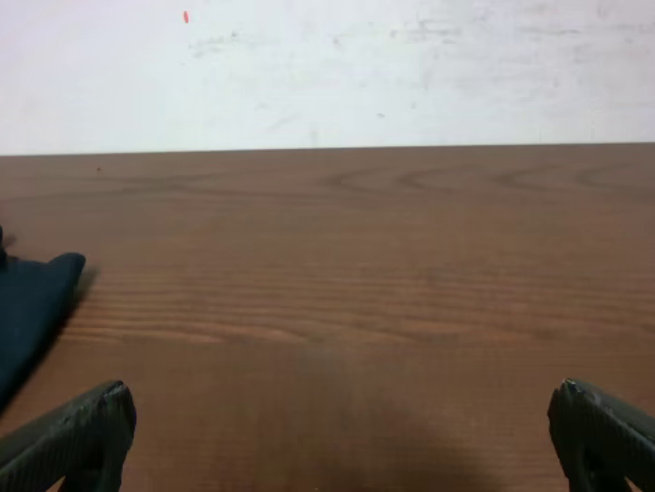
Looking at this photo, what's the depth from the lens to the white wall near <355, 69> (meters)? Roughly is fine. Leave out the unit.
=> 0.54
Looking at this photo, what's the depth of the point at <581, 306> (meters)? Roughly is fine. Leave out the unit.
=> 0.33
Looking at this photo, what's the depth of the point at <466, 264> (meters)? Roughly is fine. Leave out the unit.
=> 0.38
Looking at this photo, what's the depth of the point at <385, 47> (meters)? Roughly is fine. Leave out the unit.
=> 0.53
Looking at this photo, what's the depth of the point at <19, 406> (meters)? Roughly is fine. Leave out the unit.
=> 0.29
